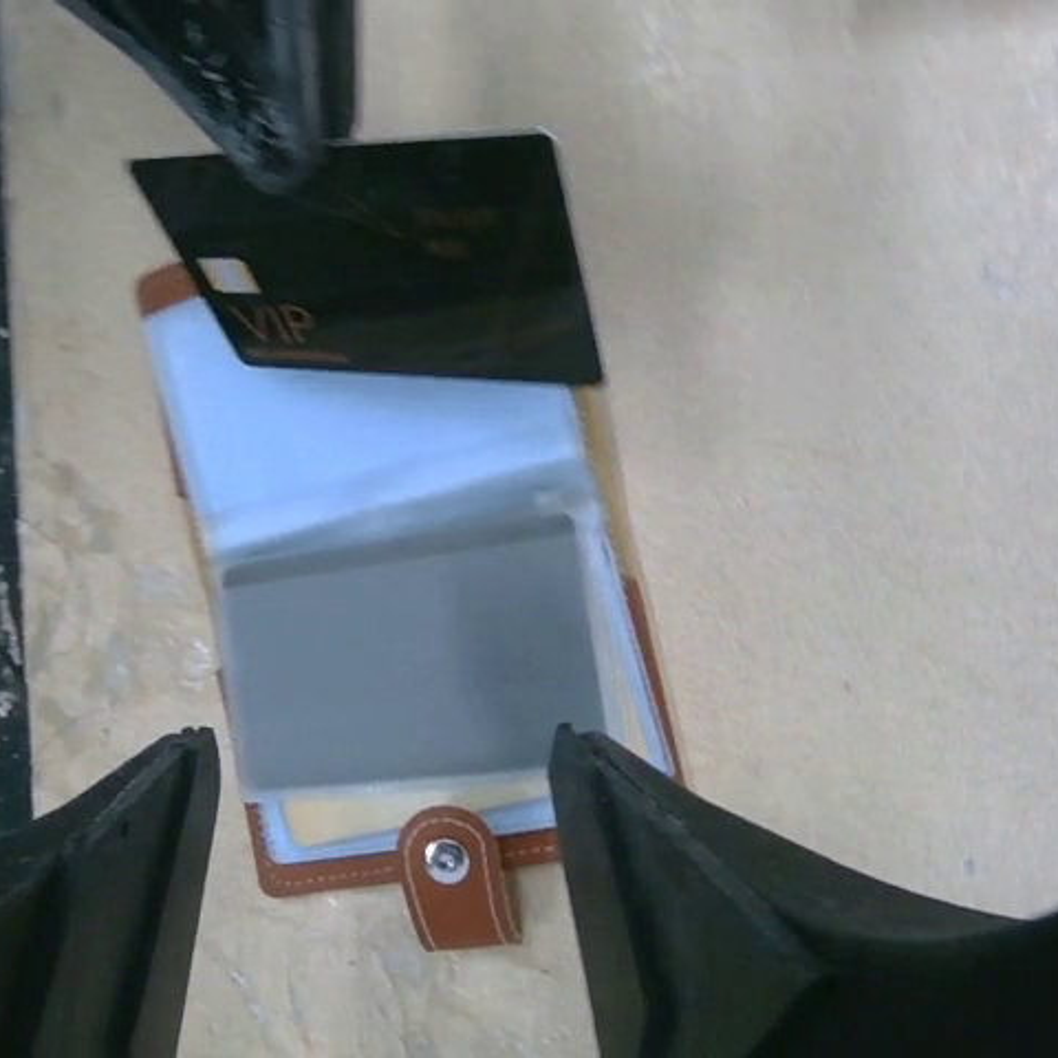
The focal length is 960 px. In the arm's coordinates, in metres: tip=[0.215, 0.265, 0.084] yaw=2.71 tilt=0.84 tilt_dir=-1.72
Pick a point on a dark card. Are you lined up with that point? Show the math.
Dark card: at (397, 270)
Going straight down, the gripper lands at: (478, 656)
Offset right in the picture ≈ -0.005 m
Offset up in the picture ≈ 0.073 m
Picture right, in the arm's axes = (cos(yaw), sin(yaw)) = (cos(2.71), sin(2.71)) = (-0.908, 0.418)
Picture up, in the arm's axes = (-sin(yaw), cos(yaw)) = (-0.418, -0.908)
Move = offset right × picture right + offset up × picture up = -0.005 × (-0.908, 0.418) + 0.073 × (-0.418, -0.908) = (-0.026, -0.068) m
New position = tip + move = (0.215, 0.265) + (-0.026, -0.068) = (0.189, 0.197) m
Length of the move = √((-0.026)² + (-0.068)²) = 0.073 m
Lined up (within 0.02 m)? 0.073 ≥ 0.02, so no
